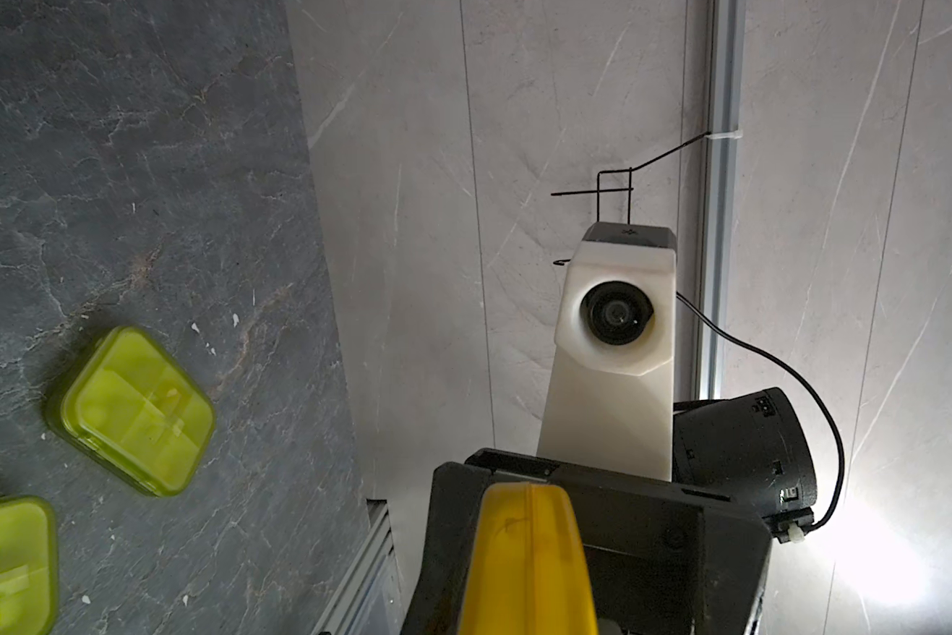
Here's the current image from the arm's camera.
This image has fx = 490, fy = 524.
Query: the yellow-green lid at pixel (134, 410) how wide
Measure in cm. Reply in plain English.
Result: For the yellow-green lid at pixel (134, 410), the width is 8.8 cm.
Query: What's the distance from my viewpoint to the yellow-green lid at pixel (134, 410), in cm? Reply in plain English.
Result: The estimated depth of the yellow-green lid at pixel (134, 410) from the camera is 29.0 cm.
